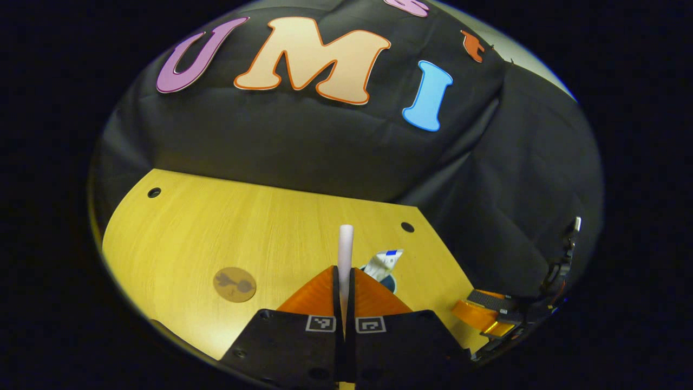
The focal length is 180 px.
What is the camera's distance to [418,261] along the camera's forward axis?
0.454 metres

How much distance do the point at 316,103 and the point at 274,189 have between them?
33.0cm

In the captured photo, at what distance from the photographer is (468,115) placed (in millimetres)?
487

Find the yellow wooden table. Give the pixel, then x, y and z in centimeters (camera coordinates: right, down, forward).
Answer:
[228,222], at (-29.0, 7.2, 35.3)

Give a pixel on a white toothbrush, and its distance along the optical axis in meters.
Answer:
[345,248], 0.144 meters

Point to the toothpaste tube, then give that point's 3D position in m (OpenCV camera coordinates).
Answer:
(384, 263), at (0.057, 0.111, 0.234)

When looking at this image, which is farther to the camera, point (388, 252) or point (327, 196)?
point (327, 196)

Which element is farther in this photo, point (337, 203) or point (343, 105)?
point (337, 203)

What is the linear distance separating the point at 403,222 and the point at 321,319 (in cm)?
59.6

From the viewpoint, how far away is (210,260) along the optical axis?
250 mm

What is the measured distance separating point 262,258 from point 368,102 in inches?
19.99

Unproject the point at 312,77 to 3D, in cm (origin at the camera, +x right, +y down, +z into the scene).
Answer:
(-7.9, -32.8, 31.6)

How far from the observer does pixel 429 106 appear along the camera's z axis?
442 mm

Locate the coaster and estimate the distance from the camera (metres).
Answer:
(234,284), 0.233 metres

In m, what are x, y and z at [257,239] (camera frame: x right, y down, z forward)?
(-0.202, 0.111, 0.351)

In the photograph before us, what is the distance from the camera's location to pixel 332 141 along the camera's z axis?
1.534 feet

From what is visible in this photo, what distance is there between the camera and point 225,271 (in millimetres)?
246

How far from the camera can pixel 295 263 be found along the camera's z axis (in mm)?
338

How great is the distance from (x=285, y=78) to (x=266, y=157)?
255mm

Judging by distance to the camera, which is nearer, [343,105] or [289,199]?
[343,105]

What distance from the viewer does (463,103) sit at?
0.446 m
